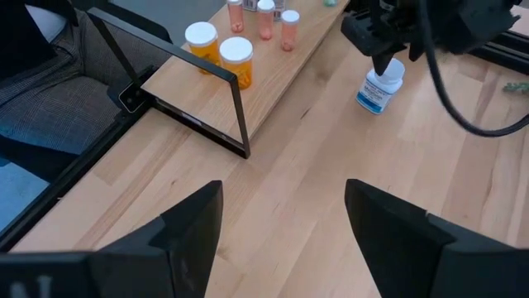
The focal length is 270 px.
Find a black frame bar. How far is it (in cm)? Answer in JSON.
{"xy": [237, 147], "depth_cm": 40.9}
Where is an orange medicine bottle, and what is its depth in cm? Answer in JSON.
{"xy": [291, 15], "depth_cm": 40.6}
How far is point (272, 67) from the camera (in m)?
0.440
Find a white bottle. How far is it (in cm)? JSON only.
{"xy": [381, 87], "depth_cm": 39.9}
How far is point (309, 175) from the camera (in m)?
0.400
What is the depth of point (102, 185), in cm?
39.9
